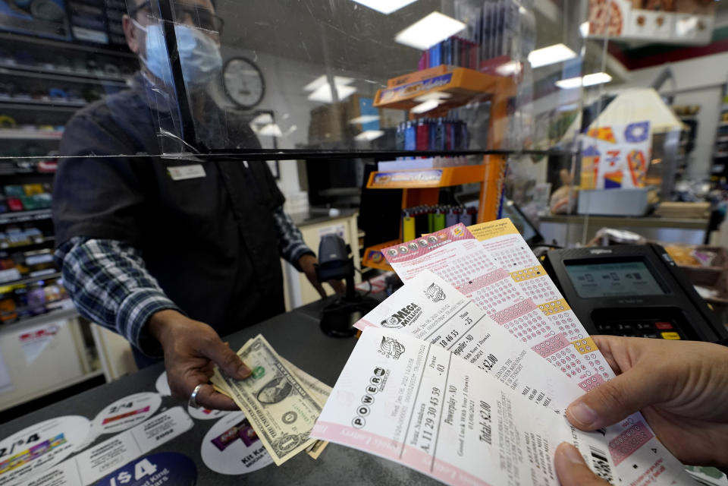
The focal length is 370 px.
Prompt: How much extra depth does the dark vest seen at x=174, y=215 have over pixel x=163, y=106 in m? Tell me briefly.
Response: Close to 0.287 m.

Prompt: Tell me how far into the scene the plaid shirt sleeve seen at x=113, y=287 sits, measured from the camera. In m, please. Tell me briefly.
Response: Looks like 0.508 m.

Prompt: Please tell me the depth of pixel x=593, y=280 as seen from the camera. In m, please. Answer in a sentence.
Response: It's about 0.455 m away.

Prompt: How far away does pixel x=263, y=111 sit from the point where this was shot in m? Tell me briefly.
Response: Maybe 0.446 m.

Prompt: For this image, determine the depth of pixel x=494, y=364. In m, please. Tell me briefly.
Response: Looks like 0.296 m.

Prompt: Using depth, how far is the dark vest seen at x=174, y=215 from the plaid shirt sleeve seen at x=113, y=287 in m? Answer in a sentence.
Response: That's roughly 0.174 m.

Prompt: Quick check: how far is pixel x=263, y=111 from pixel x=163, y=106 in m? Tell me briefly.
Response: About 0.119 m.

